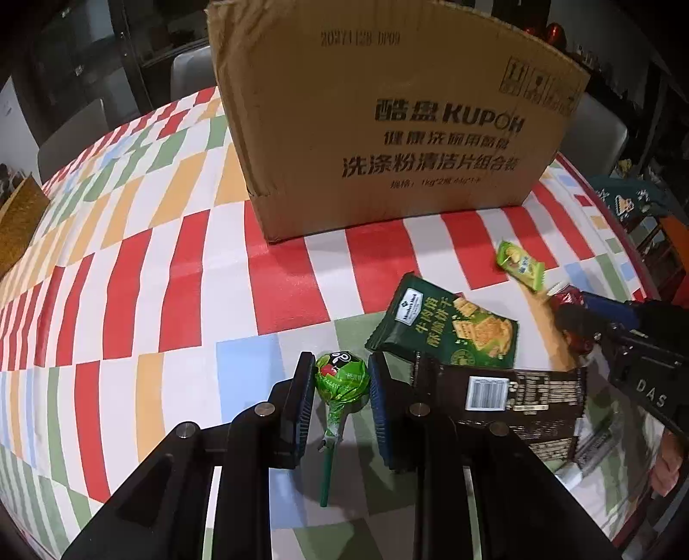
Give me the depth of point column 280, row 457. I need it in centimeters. 6.7 centimeters
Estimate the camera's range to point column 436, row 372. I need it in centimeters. 11.7 centimeters
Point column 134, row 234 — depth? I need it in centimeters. 18.6 centimeters
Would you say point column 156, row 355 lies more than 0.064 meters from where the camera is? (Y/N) Y
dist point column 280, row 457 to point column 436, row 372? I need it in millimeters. 81 millimeters
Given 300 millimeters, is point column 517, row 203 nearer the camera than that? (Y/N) Y
